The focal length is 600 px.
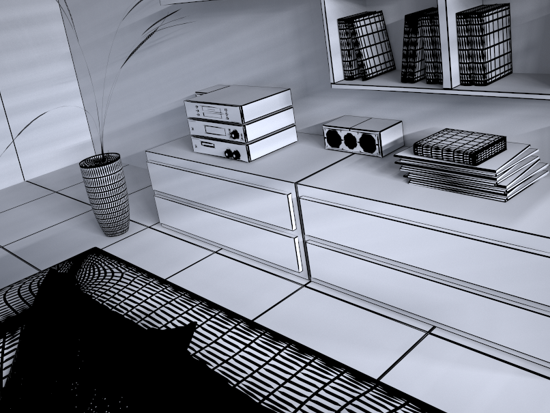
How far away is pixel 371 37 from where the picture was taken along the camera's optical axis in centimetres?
242

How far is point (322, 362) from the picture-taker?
1230 mm

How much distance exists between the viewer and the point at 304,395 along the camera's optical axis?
3.77 ft

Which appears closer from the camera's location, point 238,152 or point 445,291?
point 445,291

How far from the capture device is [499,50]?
2069 mm

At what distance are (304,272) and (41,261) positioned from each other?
147 centimetres

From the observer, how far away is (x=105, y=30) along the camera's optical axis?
4177mm

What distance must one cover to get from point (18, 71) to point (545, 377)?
13.2 ft

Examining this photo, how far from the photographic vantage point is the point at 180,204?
3.13 m

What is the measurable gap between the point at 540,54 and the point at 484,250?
76cm

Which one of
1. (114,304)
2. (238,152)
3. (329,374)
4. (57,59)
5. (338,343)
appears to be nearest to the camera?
(329,374)

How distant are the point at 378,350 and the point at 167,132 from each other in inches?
96.1

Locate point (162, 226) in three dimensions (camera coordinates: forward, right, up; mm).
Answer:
(3413, -632, -111)

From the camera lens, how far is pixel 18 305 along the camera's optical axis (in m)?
1.64

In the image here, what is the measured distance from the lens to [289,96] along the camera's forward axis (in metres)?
2.86

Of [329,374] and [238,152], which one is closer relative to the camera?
[329,374]

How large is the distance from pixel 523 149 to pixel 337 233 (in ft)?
2.45

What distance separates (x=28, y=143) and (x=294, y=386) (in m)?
4.01

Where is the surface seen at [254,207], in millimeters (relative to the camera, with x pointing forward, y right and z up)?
(2675, -89, -1)

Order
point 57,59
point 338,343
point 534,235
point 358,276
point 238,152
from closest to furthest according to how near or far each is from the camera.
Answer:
point 534,235
point 338,343
point 358,276
point 238,152
point 57,59

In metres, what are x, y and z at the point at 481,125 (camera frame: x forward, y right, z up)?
(2.36, 0.82, 0.32)

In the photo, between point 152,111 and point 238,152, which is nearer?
point 238,152

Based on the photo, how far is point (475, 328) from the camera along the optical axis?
2036mm
